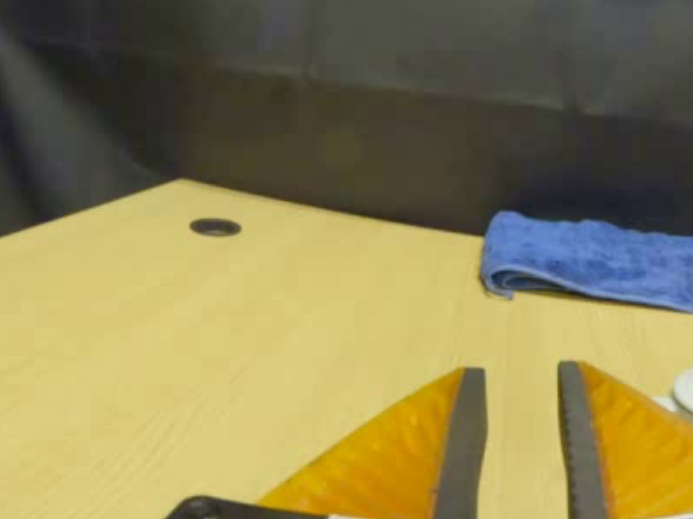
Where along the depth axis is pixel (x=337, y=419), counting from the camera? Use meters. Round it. 0.33 m
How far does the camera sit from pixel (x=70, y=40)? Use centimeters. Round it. 67 cm
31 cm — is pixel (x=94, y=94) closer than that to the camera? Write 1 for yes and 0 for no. 0
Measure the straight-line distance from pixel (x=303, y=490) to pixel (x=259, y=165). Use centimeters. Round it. 66 cm
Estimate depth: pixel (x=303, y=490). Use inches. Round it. 4 in
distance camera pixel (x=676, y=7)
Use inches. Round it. 19 in
